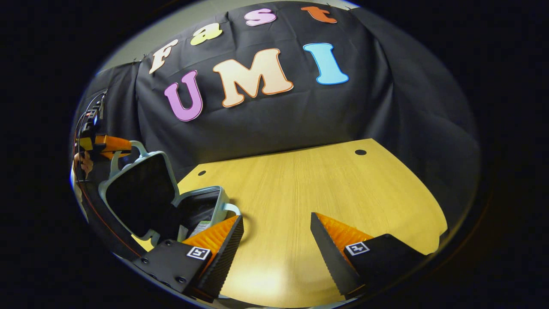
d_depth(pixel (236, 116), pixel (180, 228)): 34.1 cm
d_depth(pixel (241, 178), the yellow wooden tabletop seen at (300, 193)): 16.7 cm
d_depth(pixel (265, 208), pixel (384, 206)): 14.6 cm
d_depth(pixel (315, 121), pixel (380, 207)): 37.7 cm
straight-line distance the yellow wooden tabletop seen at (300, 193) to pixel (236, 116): 52.5 cm
